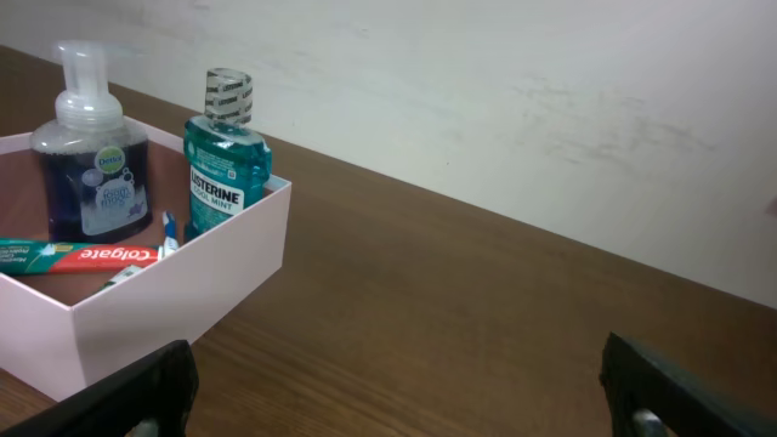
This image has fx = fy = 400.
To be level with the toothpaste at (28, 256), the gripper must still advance 18 cm.
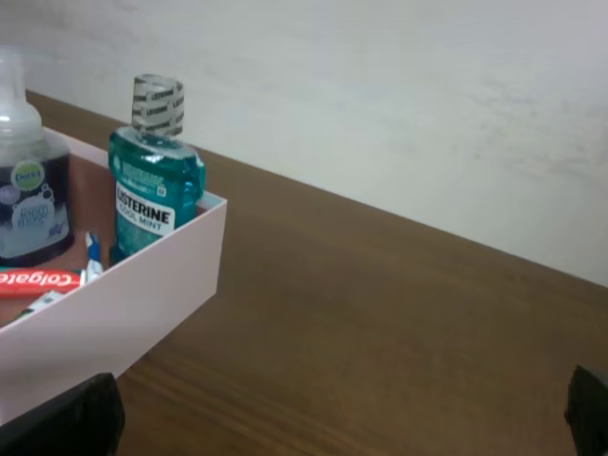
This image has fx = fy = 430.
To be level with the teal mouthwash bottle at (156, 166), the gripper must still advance 21 cm.
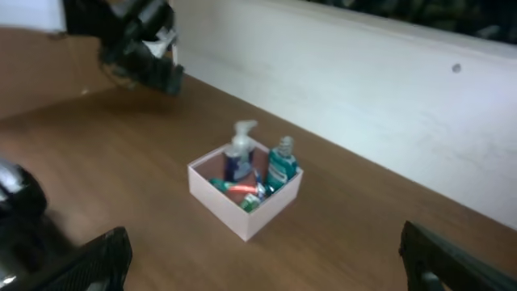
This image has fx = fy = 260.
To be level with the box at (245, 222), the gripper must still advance 34 cm.
